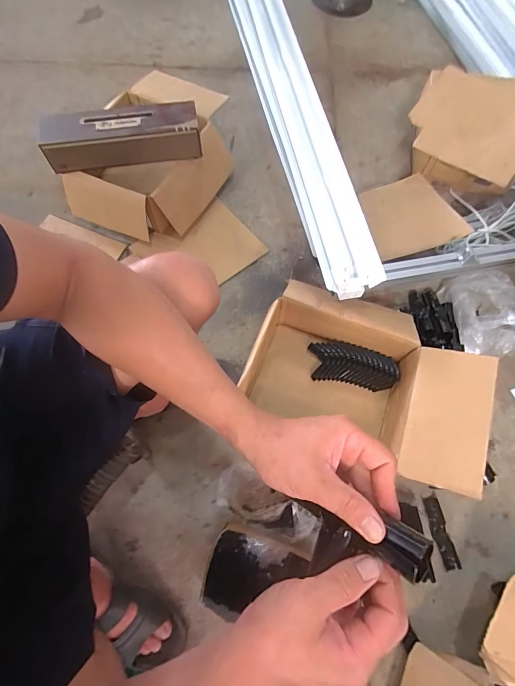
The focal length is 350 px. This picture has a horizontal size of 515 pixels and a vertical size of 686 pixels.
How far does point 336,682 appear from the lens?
24.6 centimetres

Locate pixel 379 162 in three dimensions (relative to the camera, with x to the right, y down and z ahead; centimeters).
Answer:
(37.5, -55.4, 108.2)

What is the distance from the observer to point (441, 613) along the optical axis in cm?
65.9

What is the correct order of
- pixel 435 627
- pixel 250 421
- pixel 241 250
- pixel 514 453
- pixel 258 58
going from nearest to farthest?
1. pixel 250 421
2. pixel 435 627
3. pixel 514 453
4. pixel 241 250
5. pixel 258 58

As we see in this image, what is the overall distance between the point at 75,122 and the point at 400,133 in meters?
0.981

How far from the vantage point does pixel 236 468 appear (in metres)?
0.749

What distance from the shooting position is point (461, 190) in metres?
1.067

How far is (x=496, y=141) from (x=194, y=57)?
121.0cm

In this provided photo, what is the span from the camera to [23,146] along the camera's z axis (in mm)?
1175

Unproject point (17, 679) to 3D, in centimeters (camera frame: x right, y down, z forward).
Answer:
(-24.0, 33.6, 34.8)

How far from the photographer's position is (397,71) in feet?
4.233

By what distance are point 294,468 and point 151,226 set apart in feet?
2.917

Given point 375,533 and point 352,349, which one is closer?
point 375,533

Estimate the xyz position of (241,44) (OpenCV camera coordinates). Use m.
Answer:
(-0.061, -1.112, 1.295)

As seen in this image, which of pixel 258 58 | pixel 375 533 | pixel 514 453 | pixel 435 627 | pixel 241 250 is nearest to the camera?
pixel 375 533

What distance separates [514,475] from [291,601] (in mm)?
736

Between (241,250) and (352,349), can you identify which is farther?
(241,250)

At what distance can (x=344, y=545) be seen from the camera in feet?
0.974

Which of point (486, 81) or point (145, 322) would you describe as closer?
point (145, 322)

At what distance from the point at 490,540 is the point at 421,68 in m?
1.497

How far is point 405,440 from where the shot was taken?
67.1 cm

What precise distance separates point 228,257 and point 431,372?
1.934 feet

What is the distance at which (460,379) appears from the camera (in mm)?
688
